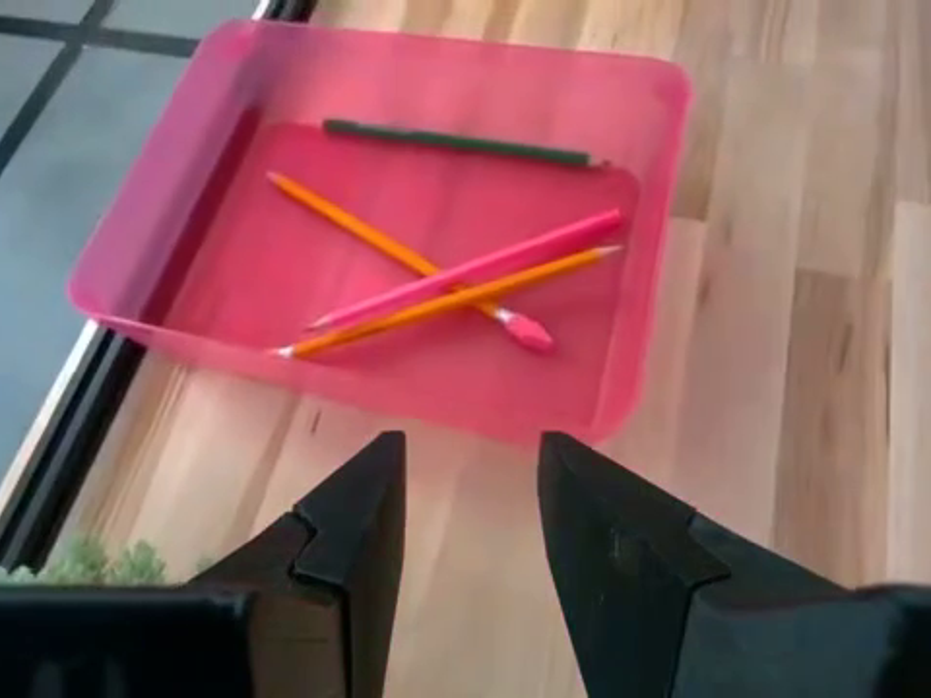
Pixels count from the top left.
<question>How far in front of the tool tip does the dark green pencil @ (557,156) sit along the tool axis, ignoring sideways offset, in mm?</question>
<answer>273 mm</answer>
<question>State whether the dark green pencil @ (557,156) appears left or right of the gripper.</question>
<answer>right</answer>
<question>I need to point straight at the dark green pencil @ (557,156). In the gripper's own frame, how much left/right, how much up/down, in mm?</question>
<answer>63 mm to the right, 40 mm up</answer>
